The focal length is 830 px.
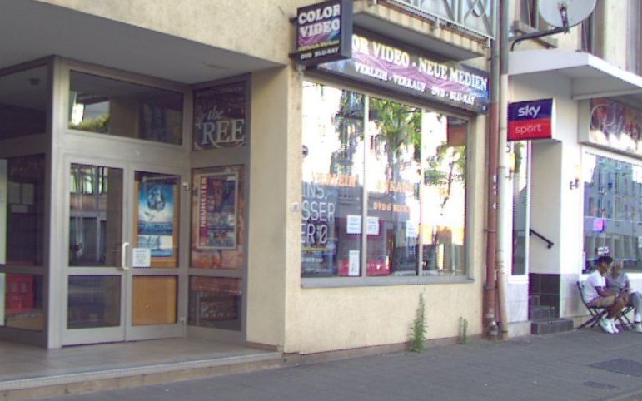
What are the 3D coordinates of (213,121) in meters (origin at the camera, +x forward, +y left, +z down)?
(9.98, 1.29, -0.92)

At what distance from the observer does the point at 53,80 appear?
8.38 m

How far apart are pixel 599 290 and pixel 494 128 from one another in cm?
377

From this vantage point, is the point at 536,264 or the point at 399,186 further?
the point at 536,264

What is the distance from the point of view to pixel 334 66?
9757mm

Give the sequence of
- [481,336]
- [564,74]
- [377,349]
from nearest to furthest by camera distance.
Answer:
[377,349]
[481,336]
[564,74]

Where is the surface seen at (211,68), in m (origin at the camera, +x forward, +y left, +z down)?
(9.60, 1.26, -1.47)

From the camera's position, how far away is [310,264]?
10.1 m

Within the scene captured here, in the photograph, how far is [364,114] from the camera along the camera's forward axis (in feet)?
42.1

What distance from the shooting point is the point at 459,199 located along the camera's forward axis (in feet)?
42.4

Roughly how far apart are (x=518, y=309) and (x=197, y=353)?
694cm

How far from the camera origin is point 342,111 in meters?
10.8

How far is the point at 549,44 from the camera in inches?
514

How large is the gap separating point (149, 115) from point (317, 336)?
4774 millimetres

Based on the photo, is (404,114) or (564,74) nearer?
(404,114)

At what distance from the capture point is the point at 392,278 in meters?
10.8

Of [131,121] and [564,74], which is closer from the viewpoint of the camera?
[131,121]

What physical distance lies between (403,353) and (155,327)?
3.06 metres

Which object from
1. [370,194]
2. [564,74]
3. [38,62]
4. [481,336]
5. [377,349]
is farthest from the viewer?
[564,74]

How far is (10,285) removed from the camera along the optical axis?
10225 millimetres

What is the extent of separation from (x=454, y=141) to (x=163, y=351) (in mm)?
6435

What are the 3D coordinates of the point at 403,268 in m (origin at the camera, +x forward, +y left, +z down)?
(11.86, -1.07, 0.90)

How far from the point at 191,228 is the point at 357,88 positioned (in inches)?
108
